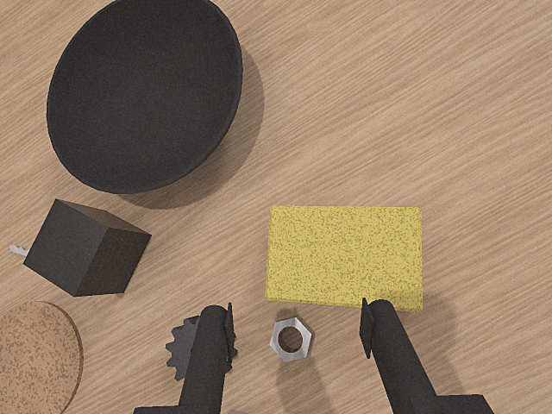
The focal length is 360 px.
**What is the projected distance from the fingertips to the nut along the approach direction? Roughly is fine.**
59 mm.

**Which is closest to the pincers, the block near 86,250 or the sponge near 345,255?**
The sponge.

**I need to center on the coaster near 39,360. Shift left or right?**
Left.

**gripper pushed 60 mm where it points... still short of the coaster?**
Yes.

**For alignment with the bowl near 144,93, how should the TCP move sideways and vertically in the tool frame? Roughly is fine.**
Left 120 mm, then up 72 mm.

**How much farther forward along the tool axis is the bowl than the fingertips? Roughly is fine.**
207 mm.

